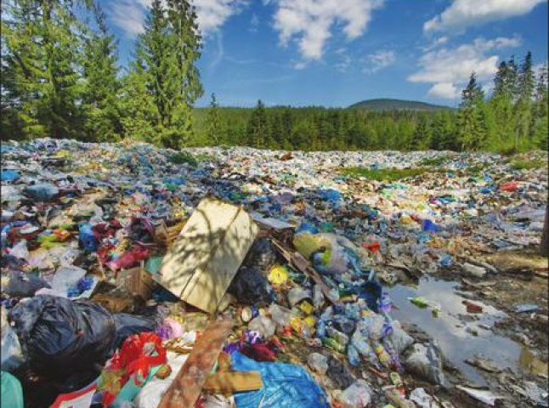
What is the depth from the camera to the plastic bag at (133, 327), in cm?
254.9
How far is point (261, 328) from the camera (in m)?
3.057
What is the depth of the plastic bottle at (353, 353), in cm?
294.1
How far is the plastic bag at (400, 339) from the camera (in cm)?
312.7
